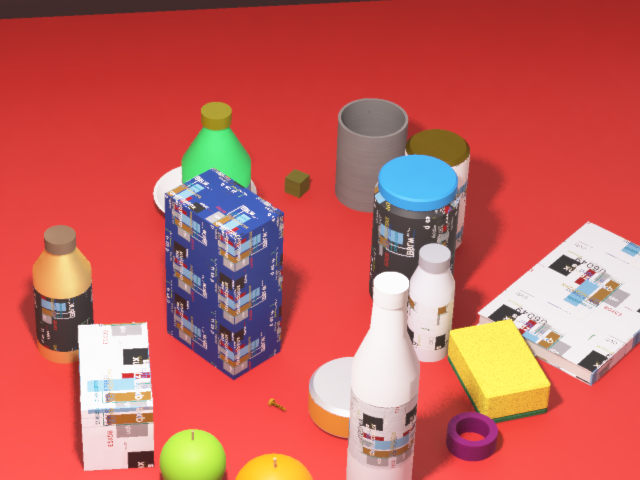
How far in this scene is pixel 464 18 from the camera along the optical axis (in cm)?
257.6

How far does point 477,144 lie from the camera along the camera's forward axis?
2366 mm

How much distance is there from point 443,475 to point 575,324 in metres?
0.245

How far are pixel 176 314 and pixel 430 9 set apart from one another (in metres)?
0.692

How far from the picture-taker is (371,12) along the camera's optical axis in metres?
2.581

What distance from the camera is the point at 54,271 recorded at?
1.993 meters

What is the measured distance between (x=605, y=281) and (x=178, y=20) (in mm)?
685

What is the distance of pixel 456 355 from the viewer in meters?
2.044

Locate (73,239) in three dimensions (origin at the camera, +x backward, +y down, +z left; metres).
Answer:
(-1.987, 0.000, 0.232)

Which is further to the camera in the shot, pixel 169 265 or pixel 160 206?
pixel 160 206

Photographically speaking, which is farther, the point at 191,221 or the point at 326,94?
the point at 326,94

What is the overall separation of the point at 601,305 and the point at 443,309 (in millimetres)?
186

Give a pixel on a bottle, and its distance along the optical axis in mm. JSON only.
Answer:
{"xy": [61, 295], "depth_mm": 2001}

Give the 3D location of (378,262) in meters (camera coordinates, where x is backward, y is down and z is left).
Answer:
(-2.097, 0.022, -0.058)

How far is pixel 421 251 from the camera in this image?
201.6 cm

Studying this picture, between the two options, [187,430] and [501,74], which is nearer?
[187,430]

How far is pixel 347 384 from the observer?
6.525ft

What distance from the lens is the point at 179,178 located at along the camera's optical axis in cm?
227.1
